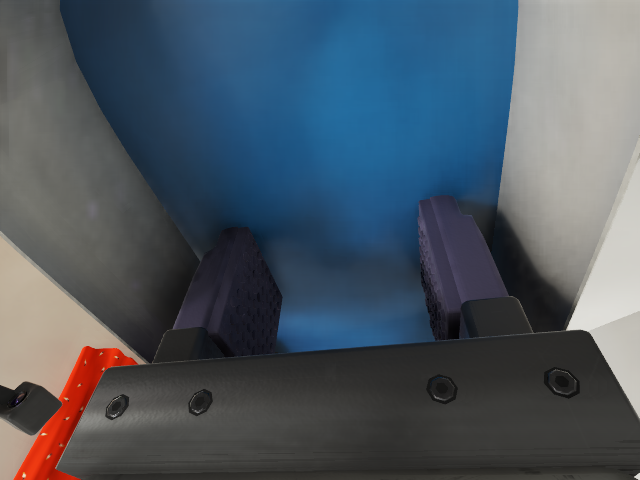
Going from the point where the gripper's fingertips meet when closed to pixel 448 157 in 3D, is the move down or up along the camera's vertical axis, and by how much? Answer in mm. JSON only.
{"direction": "up", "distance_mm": 19}

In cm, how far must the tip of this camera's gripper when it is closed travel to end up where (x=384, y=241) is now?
2.0

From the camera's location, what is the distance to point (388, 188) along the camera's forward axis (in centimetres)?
10.2

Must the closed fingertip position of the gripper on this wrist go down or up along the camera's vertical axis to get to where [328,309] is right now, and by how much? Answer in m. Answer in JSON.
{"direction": "down", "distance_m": 0.031}

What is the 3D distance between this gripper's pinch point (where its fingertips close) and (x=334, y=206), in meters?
0.025

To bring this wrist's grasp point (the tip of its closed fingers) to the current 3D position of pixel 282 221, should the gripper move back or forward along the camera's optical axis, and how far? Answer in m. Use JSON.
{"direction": "back", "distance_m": 0.019}

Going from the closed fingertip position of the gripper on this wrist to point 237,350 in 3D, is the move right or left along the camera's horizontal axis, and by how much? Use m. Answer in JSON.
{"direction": "left", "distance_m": 0.030}

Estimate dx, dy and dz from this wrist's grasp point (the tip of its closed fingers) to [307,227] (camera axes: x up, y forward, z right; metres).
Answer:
(0.001, -0.018, -0.012)

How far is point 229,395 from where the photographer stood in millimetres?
66

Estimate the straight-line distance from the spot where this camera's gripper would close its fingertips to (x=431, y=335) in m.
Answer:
0.064

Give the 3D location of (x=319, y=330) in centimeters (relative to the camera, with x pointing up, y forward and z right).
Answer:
(-3.9, 15.5, 0.0)

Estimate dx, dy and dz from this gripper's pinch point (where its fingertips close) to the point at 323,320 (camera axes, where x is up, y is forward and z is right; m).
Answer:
(-0.037, 0.018, -0.006)

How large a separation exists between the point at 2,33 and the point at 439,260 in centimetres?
9.7

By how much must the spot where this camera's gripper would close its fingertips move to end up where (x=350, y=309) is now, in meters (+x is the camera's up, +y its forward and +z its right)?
(-0.031, 0.012, 0.005)

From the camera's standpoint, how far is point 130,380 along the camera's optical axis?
73 millimetres

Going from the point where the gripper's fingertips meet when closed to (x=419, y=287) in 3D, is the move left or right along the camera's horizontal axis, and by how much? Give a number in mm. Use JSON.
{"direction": "right", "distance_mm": 29}

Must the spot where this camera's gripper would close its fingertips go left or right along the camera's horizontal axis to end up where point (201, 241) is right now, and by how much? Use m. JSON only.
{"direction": "left", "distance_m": 0.048}

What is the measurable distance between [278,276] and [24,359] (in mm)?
1324

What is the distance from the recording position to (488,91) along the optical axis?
0.269 ft

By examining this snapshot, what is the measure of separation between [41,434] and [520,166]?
128.6 centimetres
